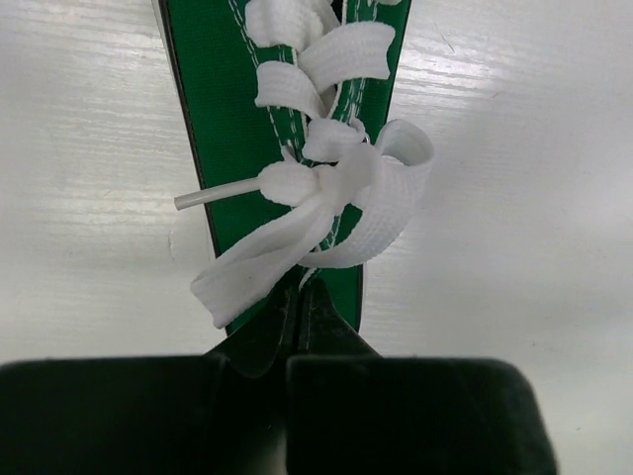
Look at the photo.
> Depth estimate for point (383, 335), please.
Estimated at 20.6 cm.
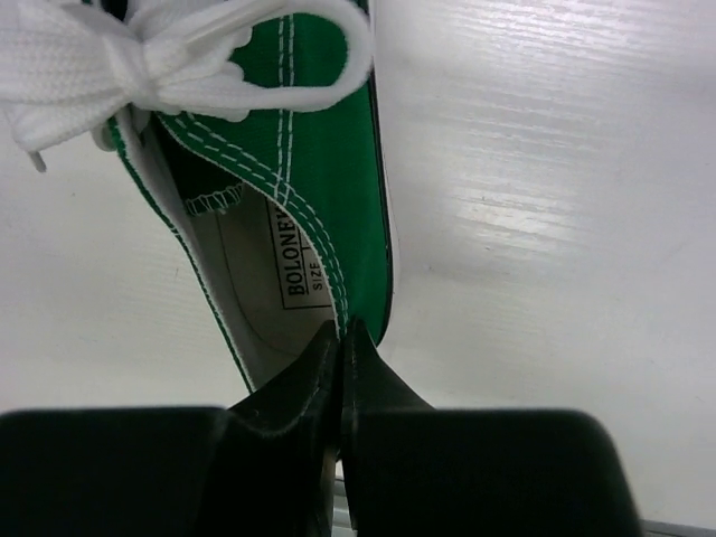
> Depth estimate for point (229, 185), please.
Estimated at 13.9 cm.
